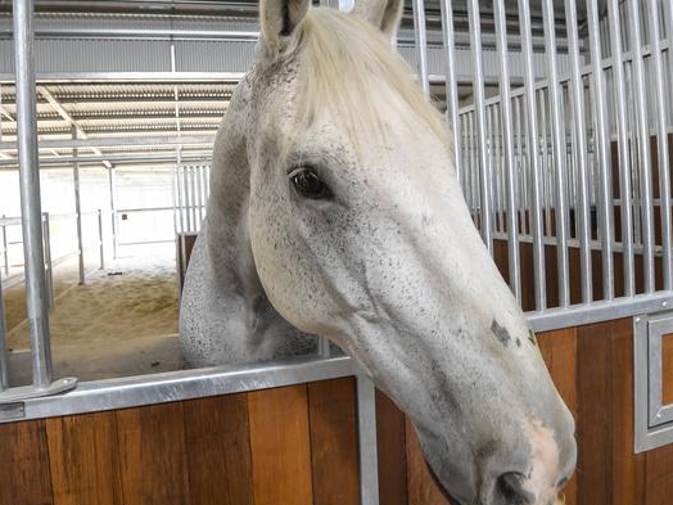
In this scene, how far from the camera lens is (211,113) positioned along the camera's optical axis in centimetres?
1031

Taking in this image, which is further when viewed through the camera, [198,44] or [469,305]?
[198,44]

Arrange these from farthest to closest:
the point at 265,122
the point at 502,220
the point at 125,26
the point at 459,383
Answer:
the point at 125,26, the point at 502,220, the point at 265,122, the point at 459,383

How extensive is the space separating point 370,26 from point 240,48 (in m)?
7.70

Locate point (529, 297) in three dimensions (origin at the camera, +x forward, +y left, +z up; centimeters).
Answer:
(275, -122, -28)

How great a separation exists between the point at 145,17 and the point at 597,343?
7937 millimetres

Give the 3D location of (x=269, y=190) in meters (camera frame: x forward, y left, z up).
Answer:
(0.68, 0.10, 0.10)

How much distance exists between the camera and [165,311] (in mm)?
4976

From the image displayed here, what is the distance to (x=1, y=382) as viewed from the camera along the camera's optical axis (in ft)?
2.38

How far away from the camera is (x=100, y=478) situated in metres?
0.75

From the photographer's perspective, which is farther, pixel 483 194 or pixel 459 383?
pixel 483 194

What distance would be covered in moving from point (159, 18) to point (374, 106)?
7888 millimetres

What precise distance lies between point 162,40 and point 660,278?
296 inches

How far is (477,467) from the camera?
0.52 metres

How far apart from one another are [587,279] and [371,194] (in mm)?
752

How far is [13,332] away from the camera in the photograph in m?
3.81

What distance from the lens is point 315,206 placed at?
24.1 inches

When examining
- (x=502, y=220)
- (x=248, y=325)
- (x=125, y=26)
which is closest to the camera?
(x=248, y=325)

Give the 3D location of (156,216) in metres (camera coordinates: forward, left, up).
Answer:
(16.73, 6.85, 1.39)

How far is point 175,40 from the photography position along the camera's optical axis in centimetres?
695

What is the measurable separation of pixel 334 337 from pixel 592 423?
0.79 metres

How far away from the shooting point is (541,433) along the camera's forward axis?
510 millimetres
